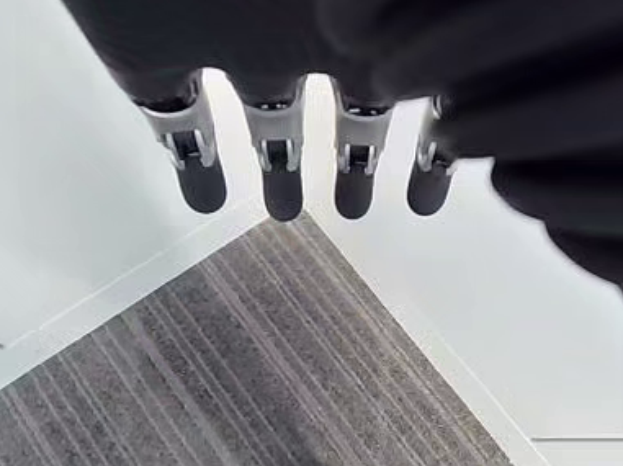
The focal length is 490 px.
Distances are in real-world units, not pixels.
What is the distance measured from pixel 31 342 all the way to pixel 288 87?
0.56m

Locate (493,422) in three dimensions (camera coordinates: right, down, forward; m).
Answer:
(0.217, 0.226, 0.582)

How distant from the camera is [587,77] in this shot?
56mm

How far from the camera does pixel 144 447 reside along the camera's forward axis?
1.922 feet

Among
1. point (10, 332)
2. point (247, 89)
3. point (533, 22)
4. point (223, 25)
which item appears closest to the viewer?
point (533, 22)

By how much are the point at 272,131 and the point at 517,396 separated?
17.57 inches

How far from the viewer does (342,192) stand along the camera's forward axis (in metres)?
0.17

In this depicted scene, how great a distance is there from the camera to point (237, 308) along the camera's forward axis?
0.64 m

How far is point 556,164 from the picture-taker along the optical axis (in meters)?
0.07

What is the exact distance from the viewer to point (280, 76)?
0.295ft

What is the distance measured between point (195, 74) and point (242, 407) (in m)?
0.55

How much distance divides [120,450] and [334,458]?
0.24 meters

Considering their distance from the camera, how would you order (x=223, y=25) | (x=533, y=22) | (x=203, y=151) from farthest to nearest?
(x=203, y=151) → (x=223, y=25) → (x=533, y=22)

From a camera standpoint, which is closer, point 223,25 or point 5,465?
point 223,25

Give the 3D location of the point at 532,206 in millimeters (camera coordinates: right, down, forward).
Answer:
(35, -4, 75)

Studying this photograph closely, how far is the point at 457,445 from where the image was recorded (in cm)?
58.6

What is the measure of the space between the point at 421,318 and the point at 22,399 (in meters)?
0.46

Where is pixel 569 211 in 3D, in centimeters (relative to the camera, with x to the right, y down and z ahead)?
(3.8, -0.3, 7.0)

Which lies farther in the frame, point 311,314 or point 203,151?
point 311,314

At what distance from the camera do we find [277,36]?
0.08 metres

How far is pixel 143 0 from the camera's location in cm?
7.3

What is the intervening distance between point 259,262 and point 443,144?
58.9 cm
